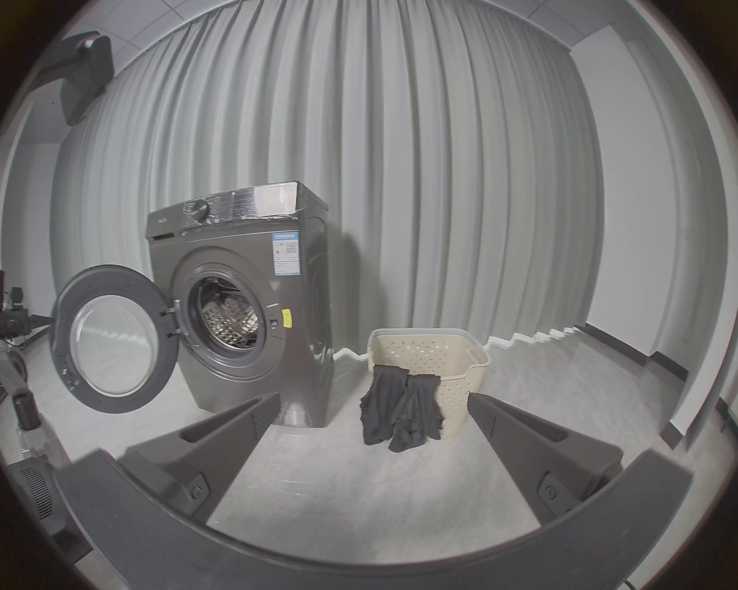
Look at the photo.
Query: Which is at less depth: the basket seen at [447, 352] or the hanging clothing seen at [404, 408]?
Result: the hanging clothing
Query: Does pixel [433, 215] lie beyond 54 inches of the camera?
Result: no
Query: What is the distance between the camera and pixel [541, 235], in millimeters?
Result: 1017 millimeters
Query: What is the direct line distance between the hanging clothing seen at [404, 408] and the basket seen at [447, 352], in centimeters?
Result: 36.2 centimeters
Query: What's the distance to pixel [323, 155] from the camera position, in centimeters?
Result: 84.8 centimeters
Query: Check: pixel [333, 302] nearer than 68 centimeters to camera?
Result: no
